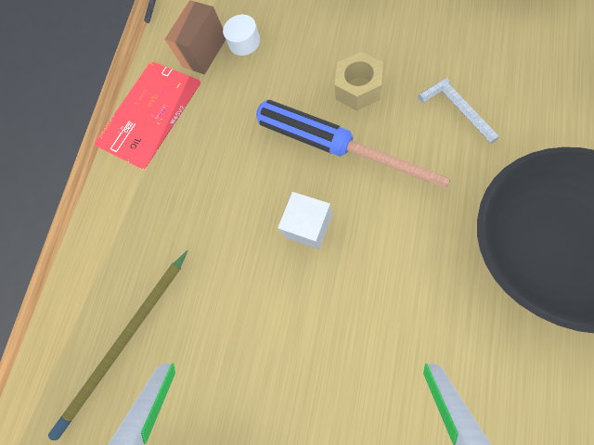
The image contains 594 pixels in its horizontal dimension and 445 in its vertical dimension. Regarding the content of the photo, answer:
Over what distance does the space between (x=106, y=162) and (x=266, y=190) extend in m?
0.13

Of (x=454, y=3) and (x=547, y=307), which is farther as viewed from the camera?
(x=454, y=3)

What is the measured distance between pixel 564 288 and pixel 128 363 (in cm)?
27.0

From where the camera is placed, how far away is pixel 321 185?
0.790ft

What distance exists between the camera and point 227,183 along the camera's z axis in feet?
0.83

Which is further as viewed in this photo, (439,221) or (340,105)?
(340,105)

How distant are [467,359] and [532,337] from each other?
38mm

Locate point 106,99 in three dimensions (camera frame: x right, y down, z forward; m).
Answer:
(-0.162, -0.104, 0.294)

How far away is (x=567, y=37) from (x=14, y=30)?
190.3 centimetres

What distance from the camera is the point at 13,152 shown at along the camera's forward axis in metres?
1.24

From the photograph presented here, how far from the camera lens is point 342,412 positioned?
20.1 cm

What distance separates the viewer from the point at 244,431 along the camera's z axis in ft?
0.67

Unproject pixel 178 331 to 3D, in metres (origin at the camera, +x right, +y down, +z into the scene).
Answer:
(-0.078, 0.072, 0.228)

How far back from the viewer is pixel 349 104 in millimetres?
251

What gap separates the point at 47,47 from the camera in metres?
1.36

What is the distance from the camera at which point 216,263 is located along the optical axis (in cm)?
23.7

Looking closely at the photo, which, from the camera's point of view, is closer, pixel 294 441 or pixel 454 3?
pixel 294 441
